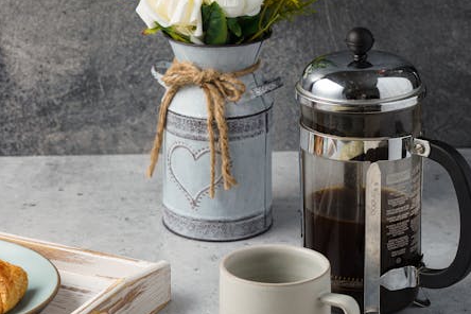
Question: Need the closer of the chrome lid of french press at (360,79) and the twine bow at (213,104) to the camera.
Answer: The chrome lid of french press is in front.

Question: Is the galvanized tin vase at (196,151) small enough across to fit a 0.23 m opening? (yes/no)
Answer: Yes.

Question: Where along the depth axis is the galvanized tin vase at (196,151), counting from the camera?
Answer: The camera is 154 cm from the galvanized tin vase at (196,151).

